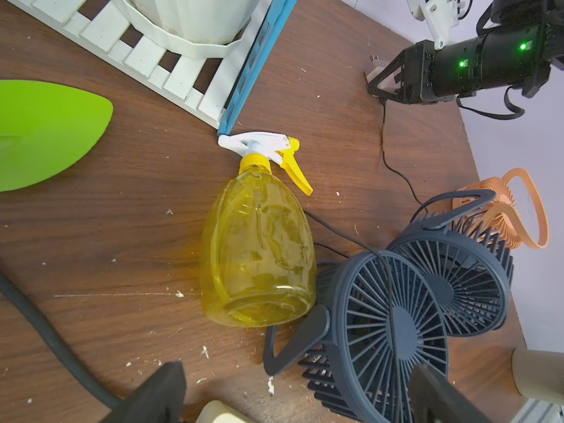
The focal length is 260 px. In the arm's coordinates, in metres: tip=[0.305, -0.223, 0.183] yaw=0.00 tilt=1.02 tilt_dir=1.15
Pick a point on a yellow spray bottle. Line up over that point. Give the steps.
Yellow spray bottle: at (257, 256)
Going straight down, the gripper lands at: (193, 354)
Offset right in the picture ≈ 0.010 m
Offset up in the picture ≈ 0.056 m
Picture right, in the arm's axes = (cos(yaw), sin(yaw)) = (cos(0.00), sin(0.00)) = (1.000, 0.000)
Picture up, in the arm's axes = (-sin(yaw), cos(yaw)) = (0.000, 1.000)
Move = offset right × picture right + offset up × picture up = 0.010 × (1.000, 0.000) + 0.056 × (0.000, 1.000) = (0.010, 0.056) m
New position = tip + move = (0.305, -0.223) + (0.010, 0.056) = (0.315, -0.167) m
Distance to move = √(0.010² + 0.056²) = 0.057 m
Lined up before the move (within 0.02 m)? 0.057 ≥ 0.02, so no
